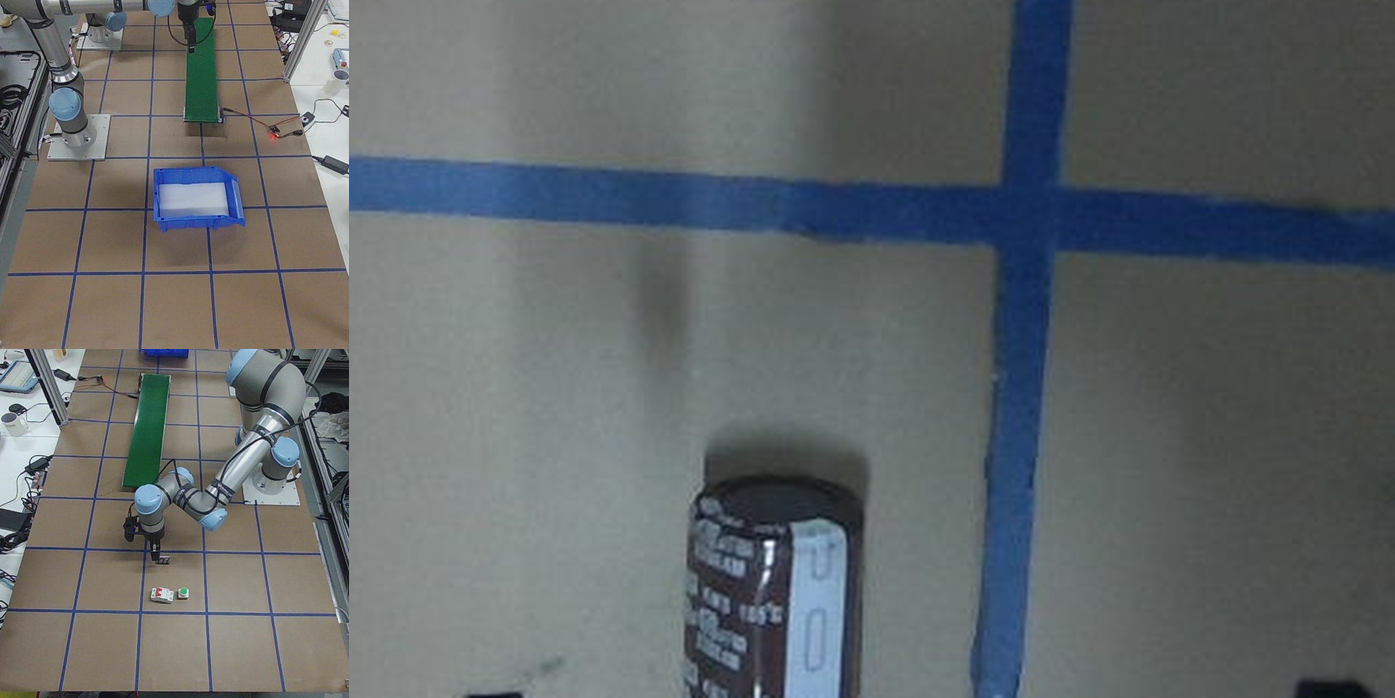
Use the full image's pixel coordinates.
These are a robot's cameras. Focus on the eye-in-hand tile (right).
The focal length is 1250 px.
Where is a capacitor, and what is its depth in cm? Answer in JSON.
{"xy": [775, 647], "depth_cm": 19.8}
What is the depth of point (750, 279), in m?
0.219
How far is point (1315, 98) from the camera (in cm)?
20.6
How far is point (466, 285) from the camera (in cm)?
22.3
